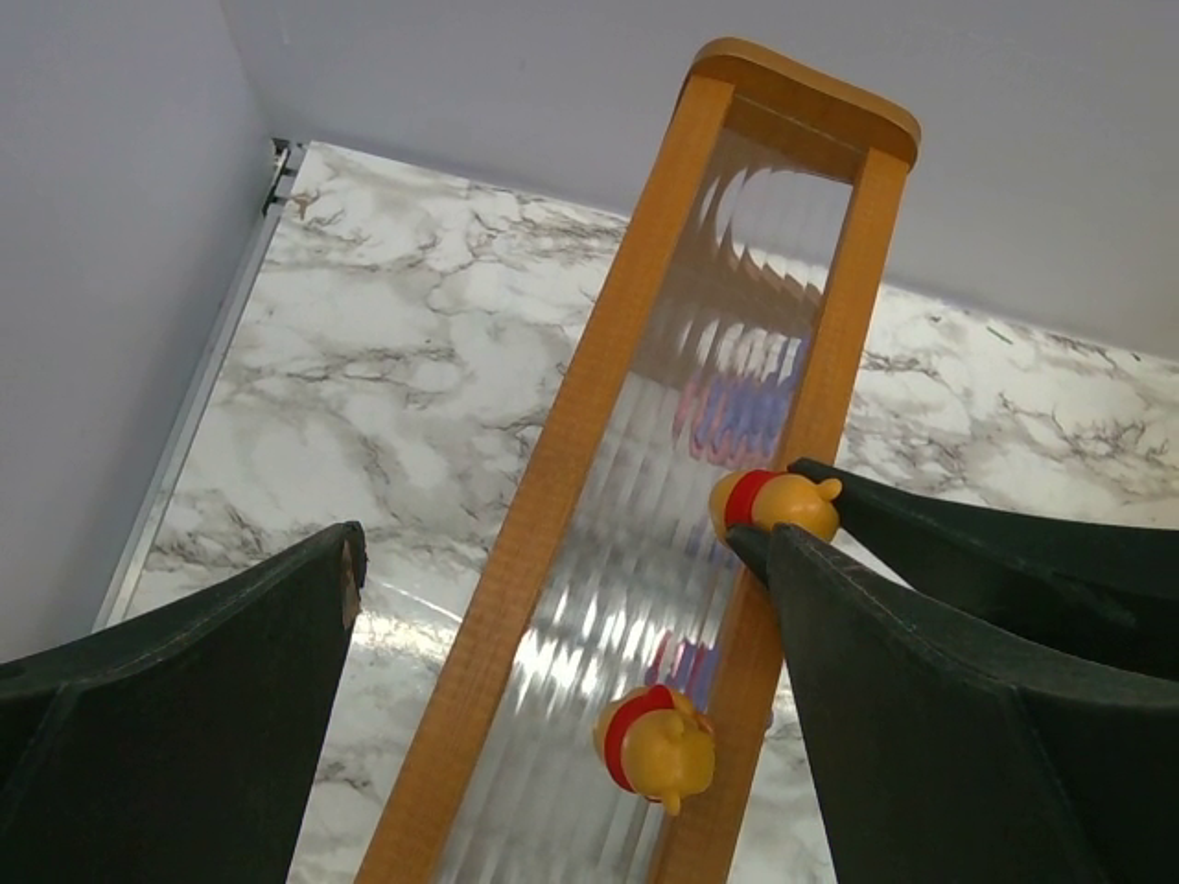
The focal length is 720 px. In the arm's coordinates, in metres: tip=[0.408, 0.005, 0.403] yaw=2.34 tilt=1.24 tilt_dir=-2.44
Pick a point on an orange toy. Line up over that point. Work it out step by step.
Orange toy: pixel (653, 741)
Where the gripper would land: (521, 607)
Error right in the picture ~ 0.032 m
Error up in the picture ~ -0.040 m
Picture right, in the arm's axes = (cos(yaw), sin(yaw)) = (cos(2.34), sin(2.34)) = (-0.696, 0.718)
Picture up, in the arm's axes = (-sin(yaw), cos(yaw)) = (-0.718, -0.696)
Move = error right * picture right + error up * picture up = 0.032 * (-0.696, 0.718) + (-0.040) * (-0.718, -0.696) = (0.006, 0.051) m
Target = tip + move = (0.408, 0.005) + (0.006, 0.051) = (0.414, 0.056) m
Length of the move = sqrt(0.006**2 + 0.051**2) = 0.051 m
Lined up before moving (within 0.02 m)? 0.051 >= 0.02, so no
